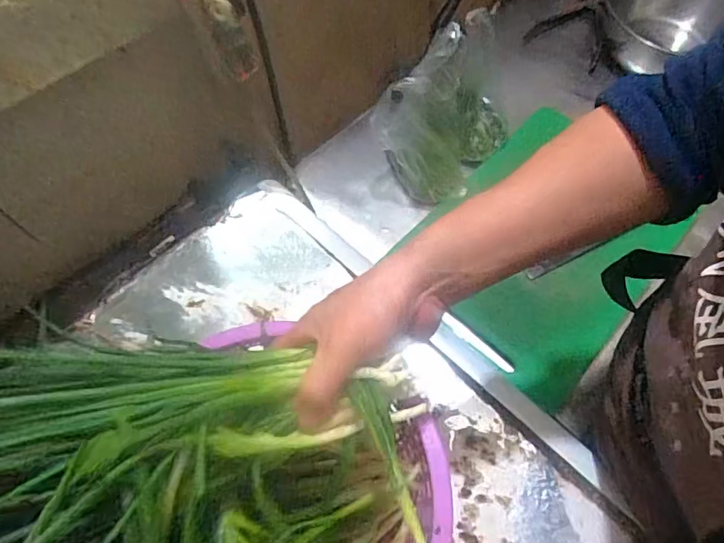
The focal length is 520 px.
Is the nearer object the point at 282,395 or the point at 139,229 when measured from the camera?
the point at 282,395

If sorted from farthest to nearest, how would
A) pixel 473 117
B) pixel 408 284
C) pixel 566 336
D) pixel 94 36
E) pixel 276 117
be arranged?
pixel 473 117 → pixel 276 117 → pixel 566 336 → pixel 94 36 → pixel 408 284

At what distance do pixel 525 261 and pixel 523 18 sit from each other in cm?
78.5

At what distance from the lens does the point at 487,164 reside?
842mm

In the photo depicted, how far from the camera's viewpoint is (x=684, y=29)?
90.5 centimetres

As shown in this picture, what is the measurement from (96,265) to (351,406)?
521 mm

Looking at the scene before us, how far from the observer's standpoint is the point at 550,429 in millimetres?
600

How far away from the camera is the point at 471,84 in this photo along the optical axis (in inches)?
33.11

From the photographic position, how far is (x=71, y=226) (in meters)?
0.699

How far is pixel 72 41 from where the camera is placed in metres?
0.539

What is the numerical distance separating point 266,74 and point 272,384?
46.3 cm

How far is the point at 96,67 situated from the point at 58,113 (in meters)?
0.066

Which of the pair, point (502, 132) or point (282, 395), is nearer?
point (282, 395)

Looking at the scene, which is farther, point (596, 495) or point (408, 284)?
point (596, 495)

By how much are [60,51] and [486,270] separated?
47.0 cm

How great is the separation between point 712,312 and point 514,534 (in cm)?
35.4

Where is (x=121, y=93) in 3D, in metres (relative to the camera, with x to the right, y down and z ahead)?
(-0.273, -0.208, 0.629)

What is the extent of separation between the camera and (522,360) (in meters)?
0.708

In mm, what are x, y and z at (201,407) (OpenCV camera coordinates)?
(-98, 84, 350)

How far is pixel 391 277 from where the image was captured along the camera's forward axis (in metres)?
0.369

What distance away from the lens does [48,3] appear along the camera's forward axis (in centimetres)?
49.2

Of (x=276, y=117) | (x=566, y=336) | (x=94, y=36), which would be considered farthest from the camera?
(x=276, y=117)

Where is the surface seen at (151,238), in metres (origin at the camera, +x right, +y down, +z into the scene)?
(-0.291, -0.050, 0.780)
